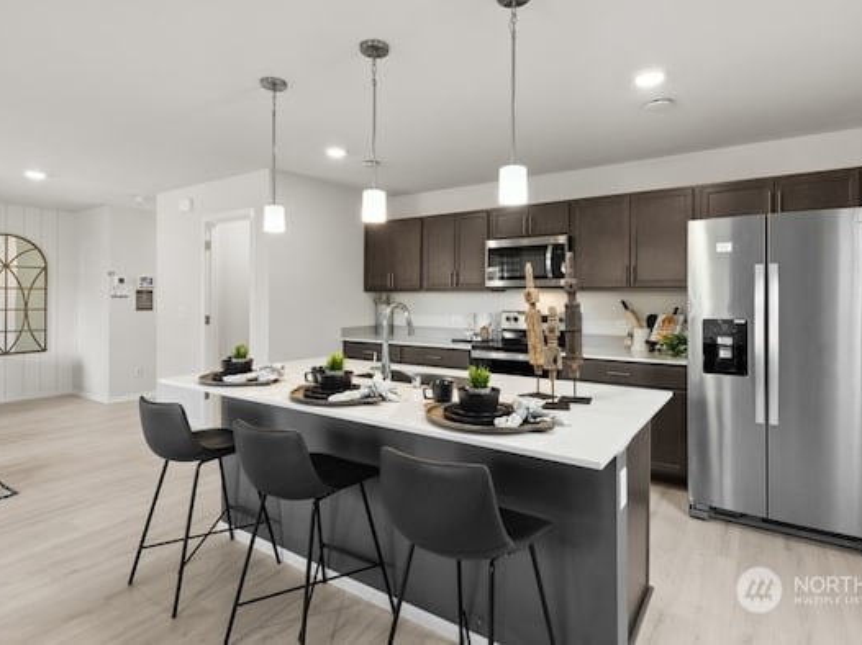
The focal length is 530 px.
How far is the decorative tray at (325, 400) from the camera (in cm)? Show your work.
Opposite edges: (289, 393), (382, 401)
Actual span ≈ 37.7 cm
Span in pixels = √((382 - 289)² + (401 - 393)²) = 93 px
Distance = focal length × actual span / span in pixels = 530 × 37.7 / 93 = 214.8 cm
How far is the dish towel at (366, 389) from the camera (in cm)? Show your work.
Opposite edges: (327, 397), (399, 395)
Actual span ≈ 29.3 cm
Span in pixels = √((399 - 327)² + (397 - 395)²) = 72 px
Distance = focal length × actual span / span in pixels = 530 × 29.3 / 72 = 215.7 cm
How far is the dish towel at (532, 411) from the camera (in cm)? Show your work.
Opposite edges: (493, 423), (562, 419)
Actual span ≈ 22.9 cm
Span in pixels = √((562 - 493)² + (423 - 419)²) = 69 px
Distance = focal length × actual span / span in pixels = 530 × 22.9 / 69 = 175.9 cm
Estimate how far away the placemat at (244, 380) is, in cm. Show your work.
Opposite edges: (198, 380), (281, 379)
Actual span ≈ 39.1 cm
Span in pixels = √((281 - 198)² + (380 - 379)²) = 83 px
Distance = focal length × actual span / span in pixels = 530 × 39.1 / 83 = 249.7 cm
